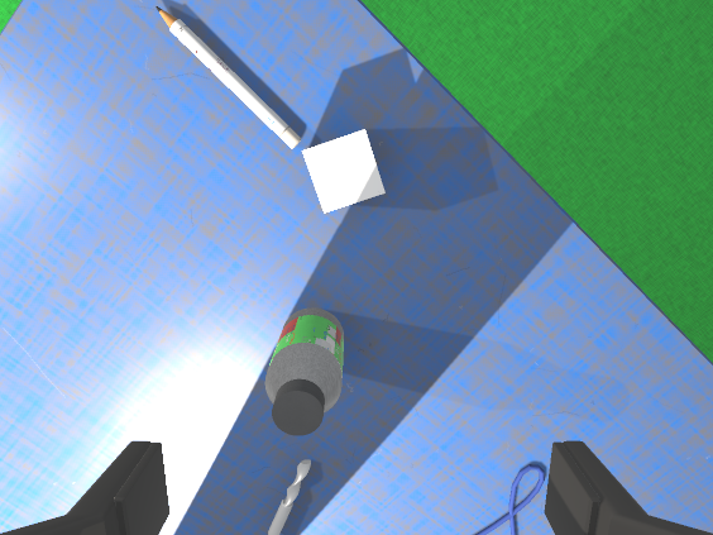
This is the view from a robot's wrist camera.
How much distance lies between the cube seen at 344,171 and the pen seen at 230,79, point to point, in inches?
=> 4.0
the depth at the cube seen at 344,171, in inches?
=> 11.2
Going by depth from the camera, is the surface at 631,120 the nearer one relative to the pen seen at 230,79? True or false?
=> False
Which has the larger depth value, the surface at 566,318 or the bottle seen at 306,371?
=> surface at 566,318
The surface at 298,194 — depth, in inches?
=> 13.0
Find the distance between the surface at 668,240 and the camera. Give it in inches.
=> 49.0
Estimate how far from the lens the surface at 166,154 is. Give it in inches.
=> 12.7
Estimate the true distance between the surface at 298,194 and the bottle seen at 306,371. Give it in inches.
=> 5.1
